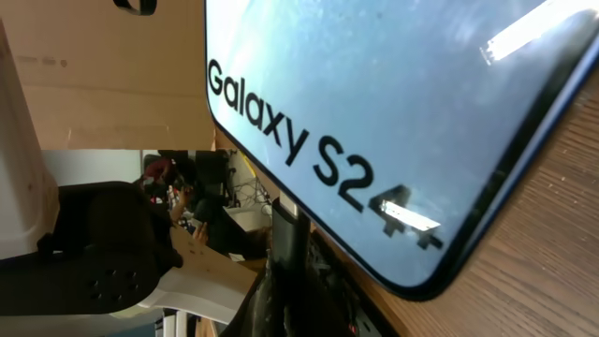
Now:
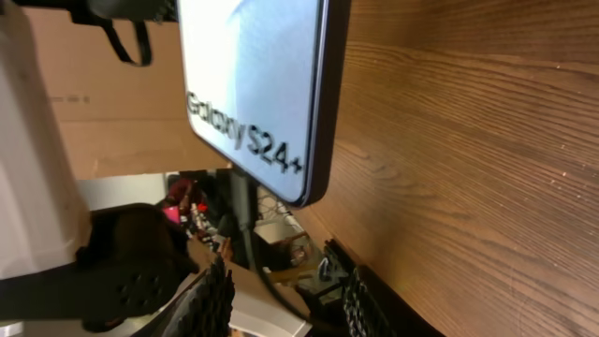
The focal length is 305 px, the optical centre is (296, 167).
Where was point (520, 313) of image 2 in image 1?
[503, 316]
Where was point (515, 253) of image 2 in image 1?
[504, 257]
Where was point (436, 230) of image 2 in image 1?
hidden
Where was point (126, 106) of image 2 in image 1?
[108, 75]
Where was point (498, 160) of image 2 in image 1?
hidden
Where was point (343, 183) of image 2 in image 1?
hidden
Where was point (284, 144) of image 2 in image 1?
moved
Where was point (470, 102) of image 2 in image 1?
hidden
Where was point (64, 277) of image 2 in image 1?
moved
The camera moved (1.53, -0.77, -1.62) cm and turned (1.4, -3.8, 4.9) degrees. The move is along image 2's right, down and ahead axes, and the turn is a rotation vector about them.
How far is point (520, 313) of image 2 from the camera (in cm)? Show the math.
Same point in image 1: (503, 316)
Lens distortion: small
With the camera's turn undone = (503, 316) rotated by (-1.4, 3.8, -4.9) degrees = (550, 313)
Parallax in x = 550 - 520 = 30 px
Pixels from centre = 550 - 296 = 254 px
Depth = (focal length × move right - pixels from centre × move ahead) / parallax = (305 × 1.53 - 254 × (-1.62)) / 30 = (466.65 - (-411.48)) / 30 = 878.13 / 30 = 29.3 cm
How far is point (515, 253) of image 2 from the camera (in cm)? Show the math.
Same point in image 1: (504, 257)
Lens distortion: small
With the camera's turn undone = (504, 257) rotated by (-1.4, 3.8, -4.9) degrees = (545, 250)
Parallax in x = 545 - 515 = 30 px
Pixels from centre = 545 - 296 = 249 px
Depth = (focal length × move right - pixels from centre × move ahead) / parallax = (305 × 1.53 - 249 × (-1.62)) / 30 = (466.65 - (-403.38)) / 30 = 870.03 / 30 = 29.0 cm
